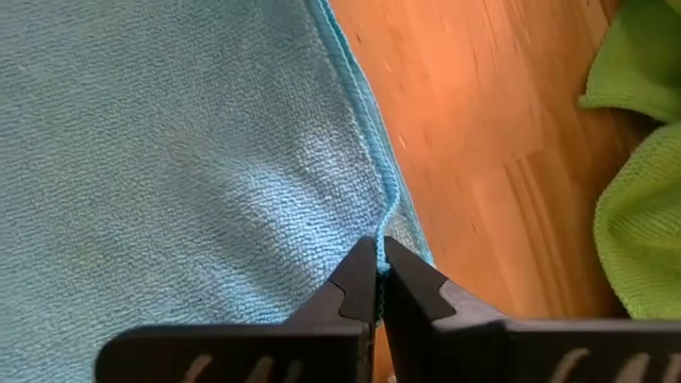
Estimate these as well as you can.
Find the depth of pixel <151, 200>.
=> That's 13.8 centimetres.
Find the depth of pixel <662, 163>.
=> That's 13.3 centimetres.
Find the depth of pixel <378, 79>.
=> That's 15.0 centimetres.
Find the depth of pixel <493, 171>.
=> That's 15.2 centimetres.
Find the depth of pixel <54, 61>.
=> That's 13.6 centimetres.
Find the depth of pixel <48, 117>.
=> That's 13.5 centimetres.
